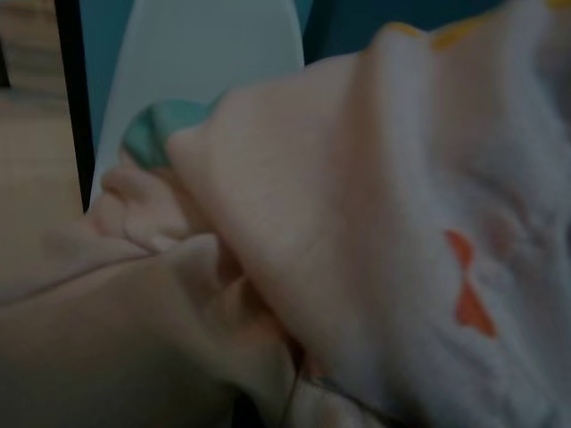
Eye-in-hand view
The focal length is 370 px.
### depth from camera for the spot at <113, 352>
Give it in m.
Roughly 0.077 meters.

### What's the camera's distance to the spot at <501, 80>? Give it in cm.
Roughly 7.8 centimeters.

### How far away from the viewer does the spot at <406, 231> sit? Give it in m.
Roughly 0.071 meters.

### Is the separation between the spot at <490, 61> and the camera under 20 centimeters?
Yes.

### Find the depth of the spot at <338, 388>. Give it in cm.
Roughly 7.0 centimeters.

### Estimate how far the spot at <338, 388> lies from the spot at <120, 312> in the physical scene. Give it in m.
Roughly 0.049 meters.

